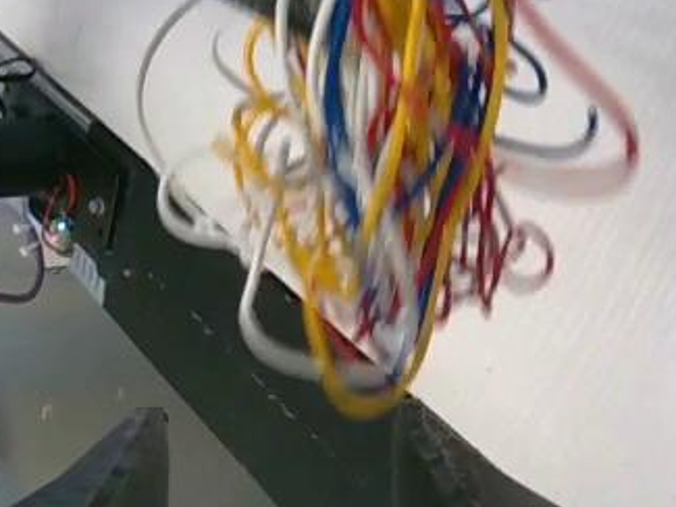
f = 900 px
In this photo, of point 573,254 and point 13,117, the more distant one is point 13,117.
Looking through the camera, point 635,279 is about 38 centimetres away.
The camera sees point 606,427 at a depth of 39 centimetres.
